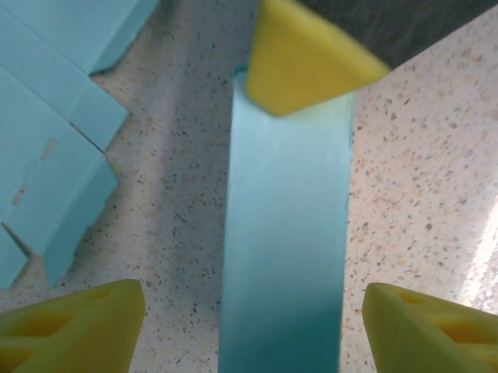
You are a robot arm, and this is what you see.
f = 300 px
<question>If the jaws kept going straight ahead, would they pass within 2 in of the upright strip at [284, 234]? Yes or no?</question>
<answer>Yes</answer>
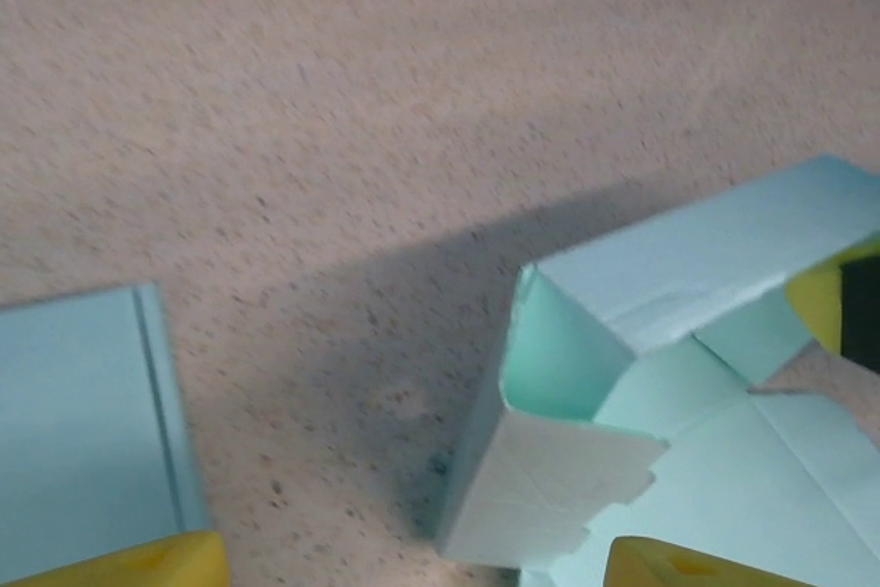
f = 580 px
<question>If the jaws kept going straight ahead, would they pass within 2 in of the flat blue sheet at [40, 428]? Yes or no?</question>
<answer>No</answer>
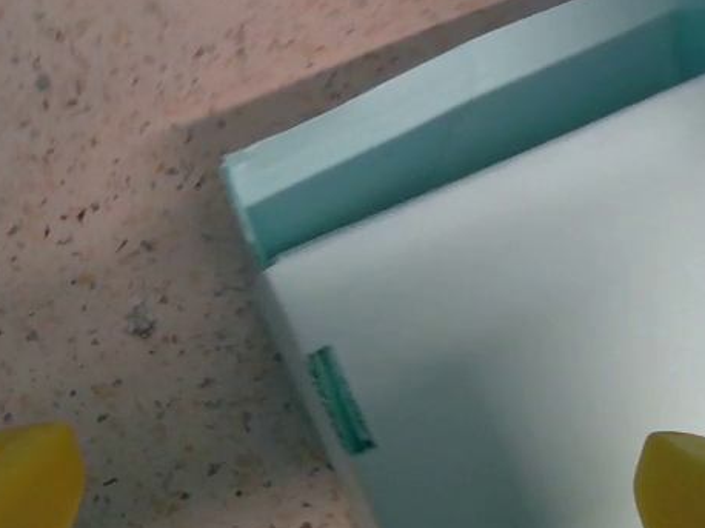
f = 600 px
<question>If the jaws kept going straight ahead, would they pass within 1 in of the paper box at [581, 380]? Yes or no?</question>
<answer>No</answer>
